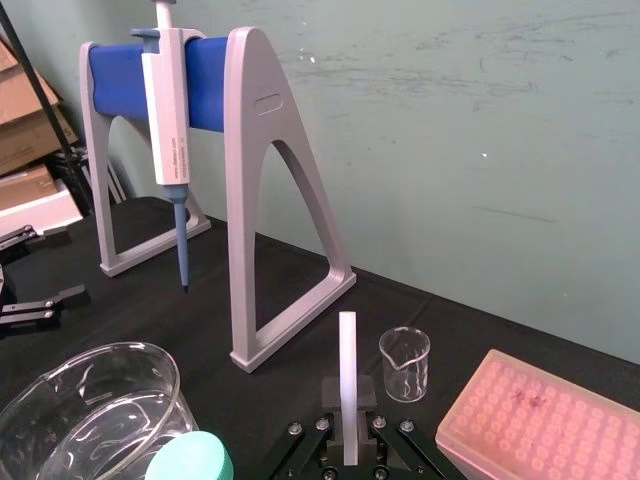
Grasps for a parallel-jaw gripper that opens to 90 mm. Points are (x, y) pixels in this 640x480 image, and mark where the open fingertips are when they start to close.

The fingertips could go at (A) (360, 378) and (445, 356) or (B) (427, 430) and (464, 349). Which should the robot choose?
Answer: A

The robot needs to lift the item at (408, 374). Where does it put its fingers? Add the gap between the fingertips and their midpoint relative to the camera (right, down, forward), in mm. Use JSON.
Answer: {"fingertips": [[367, 368], [442, 372]], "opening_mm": 61, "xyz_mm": [66, 101, 321]}

